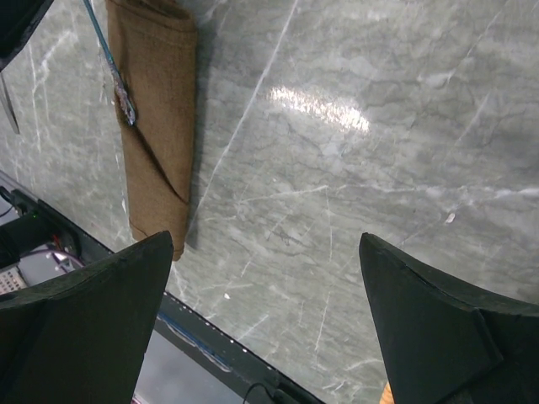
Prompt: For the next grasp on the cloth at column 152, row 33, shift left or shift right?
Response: Left, no doubt.

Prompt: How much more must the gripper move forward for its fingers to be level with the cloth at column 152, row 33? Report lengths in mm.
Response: Roughly 153 millimetres ahead of the tips.

